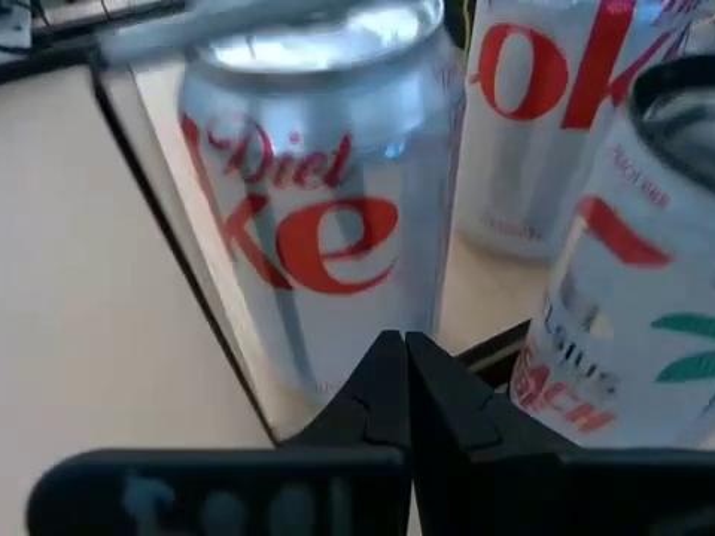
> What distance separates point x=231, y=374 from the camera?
around 225 mm
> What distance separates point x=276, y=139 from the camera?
around 101 mm
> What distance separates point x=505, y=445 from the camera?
around 59 mm
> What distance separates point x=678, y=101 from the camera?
around 96 mm
